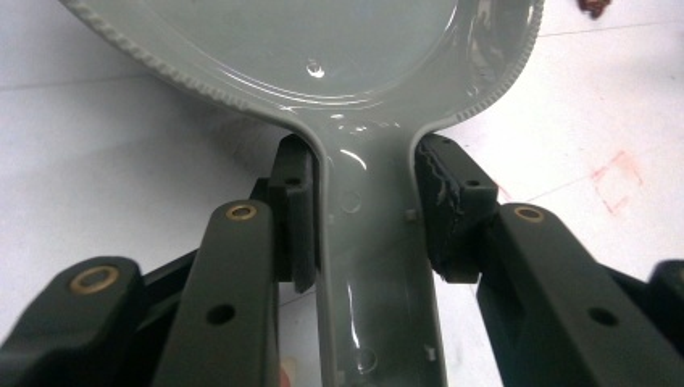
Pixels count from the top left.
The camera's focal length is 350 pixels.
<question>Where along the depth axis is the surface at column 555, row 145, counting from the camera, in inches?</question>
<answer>7.9 in</answer>
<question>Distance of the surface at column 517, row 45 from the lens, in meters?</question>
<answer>0.111 m</answer>
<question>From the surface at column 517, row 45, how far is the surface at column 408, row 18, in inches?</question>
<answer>1.6 in</answer>
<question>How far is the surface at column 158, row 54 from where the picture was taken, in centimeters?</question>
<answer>7.9 cm</answer>
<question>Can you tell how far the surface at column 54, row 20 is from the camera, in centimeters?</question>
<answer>11.6 cm</answer>
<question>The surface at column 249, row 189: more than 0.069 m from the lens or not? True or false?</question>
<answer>True</answer>
